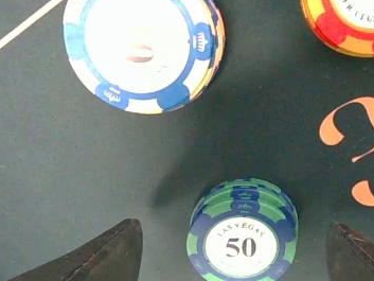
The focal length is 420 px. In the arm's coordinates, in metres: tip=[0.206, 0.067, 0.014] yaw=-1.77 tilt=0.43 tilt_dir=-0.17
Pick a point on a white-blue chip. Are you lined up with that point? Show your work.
White-blue chip: pixel (141, 36)
Going straight down, the gripper lands at: (234, 230)
Gap right in the image ≈ -0.024 m
Gap up in the image ≈ 0.068 m
Image right, in the arm's axes = (cos(yaw), sin(yaw)) = (cos(-1.77), sin(-1.77)) = (-0.198, -0.980)
Image up, in the arm's axes = (-sin(yaw), cos(yaw)) = (0.980, -0.198)
Move = gap right · image right + gap up · image up = -0.024 · (-0.198, -0.980) + 0.068 · (0.980, -0.198) = (0.071, 0.010) m
New position = tip + move = (0.206, 0.067) + (0.071, 0.010) = (0.277, 0.077) m
Distance to move = √(0.071² + 0.010²) = 0.072 m
Lined up (within 0.02 m)? 0.072 ≥ 0.02, so no
